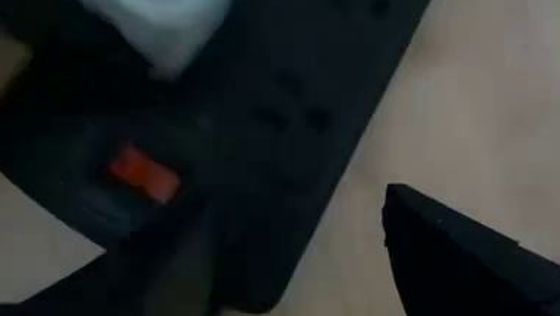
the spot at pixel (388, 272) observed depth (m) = 0.148
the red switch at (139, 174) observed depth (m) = 0.133
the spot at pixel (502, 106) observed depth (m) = 0.168
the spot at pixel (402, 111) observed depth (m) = 0.162
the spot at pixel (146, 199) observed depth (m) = 0.132
